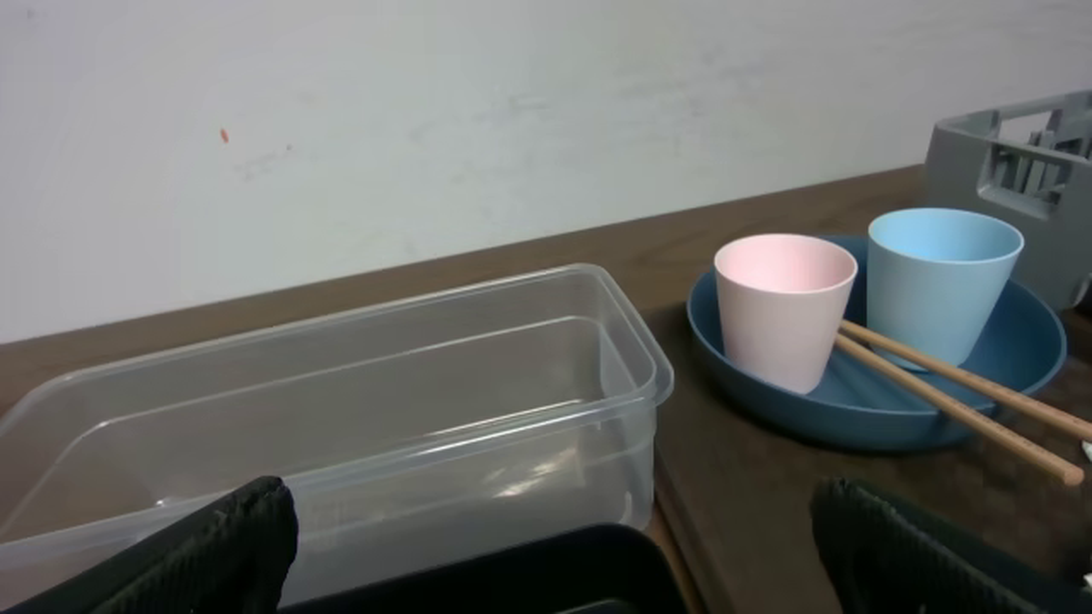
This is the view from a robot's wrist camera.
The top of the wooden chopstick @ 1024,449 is 7.1 centimetres above the table.
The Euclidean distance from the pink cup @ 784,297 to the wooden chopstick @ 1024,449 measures 11.7 centimetres.
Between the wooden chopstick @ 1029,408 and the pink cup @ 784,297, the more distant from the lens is the pink cup.
